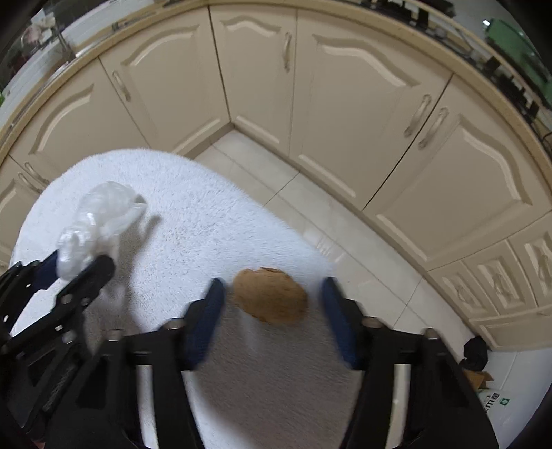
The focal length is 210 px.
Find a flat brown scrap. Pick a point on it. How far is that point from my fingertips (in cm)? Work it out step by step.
Where the fingertips would meet: pixel (272, 285), depth ≈ 12.9 cm
Flat brown scrap: pixel (270, 295), depth ≈ 10.0 cm
Ahead = object depth − fingertip depth = 10.0 − 12.9 = -2.9 cm
Right of the fingertips ≈ -0.1 cm
Down from the fingertips ≈ -0.3 cm
Total distance = √(ahead² + right² + down²) = √((-2.9)² + (-0.1)² + (-0.3)²) = 2.9 cm
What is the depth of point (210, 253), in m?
0.126
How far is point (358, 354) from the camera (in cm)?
6.0
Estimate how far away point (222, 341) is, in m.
0.104
